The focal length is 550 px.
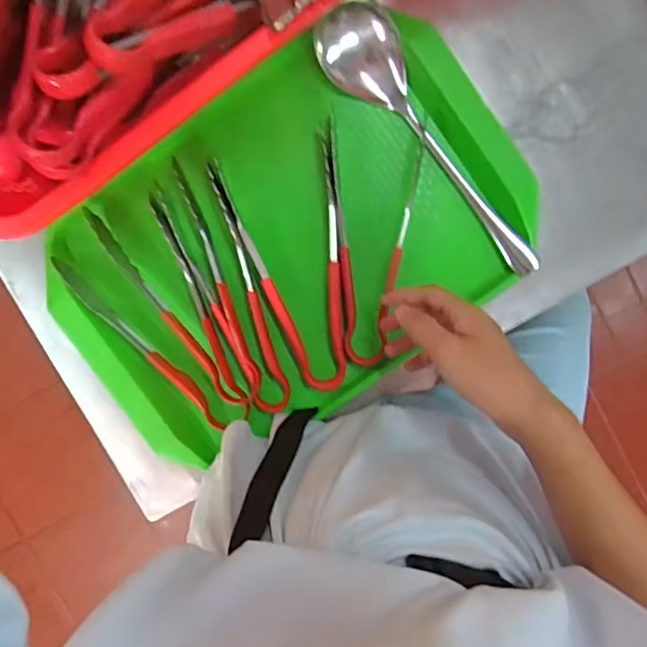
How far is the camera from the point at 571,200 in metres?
0.528

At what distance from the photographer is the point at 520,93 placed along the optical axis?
52.0 cm

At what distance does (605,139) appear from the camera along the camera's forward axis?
1.706 feet

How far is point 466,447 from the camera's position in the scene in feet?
1.561

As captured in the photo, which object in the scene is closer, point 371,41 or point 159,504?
point 371,41

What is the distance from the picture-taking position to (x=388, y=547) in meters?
0.335

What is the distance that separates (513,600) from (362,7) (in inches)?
17.46

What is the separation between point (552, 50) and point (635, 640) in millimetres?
471

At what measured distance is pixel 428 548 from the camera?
338 mm

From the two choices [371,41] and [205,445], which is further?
[205,445]

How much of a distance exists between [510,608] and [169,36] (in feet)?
1.345

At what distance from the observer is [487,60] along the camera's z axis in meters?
0.517

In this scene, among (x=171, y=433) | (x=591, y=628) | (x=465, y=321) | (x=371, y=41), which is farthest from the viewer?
(x=171, y=433)

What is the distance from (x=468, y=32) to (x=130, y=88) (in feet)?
1.022

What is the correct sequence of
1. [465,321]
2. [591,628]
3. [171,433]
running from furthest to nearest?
[171,433]
[465,321]
[591,628]

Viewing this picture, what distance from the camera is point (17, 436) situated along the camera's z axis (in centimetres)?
142.0

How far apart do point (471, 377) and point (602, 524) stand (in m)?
0.117

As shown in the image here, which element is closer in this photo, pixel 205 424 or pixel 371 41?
pixel 371 41

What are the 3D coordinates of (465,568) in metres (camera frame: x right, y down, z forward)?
(0.085, 0.147, 0.334)

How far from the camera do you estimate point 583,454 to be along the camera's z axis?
35.0cm

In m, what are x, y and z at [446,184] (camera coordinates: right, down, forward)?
(0.113, -0.128, 0.517)

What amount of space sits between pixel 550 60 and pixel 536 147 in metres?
0.077

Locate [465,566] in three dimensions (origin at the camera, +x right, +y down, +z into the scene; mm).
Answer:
(86, 146, 336)
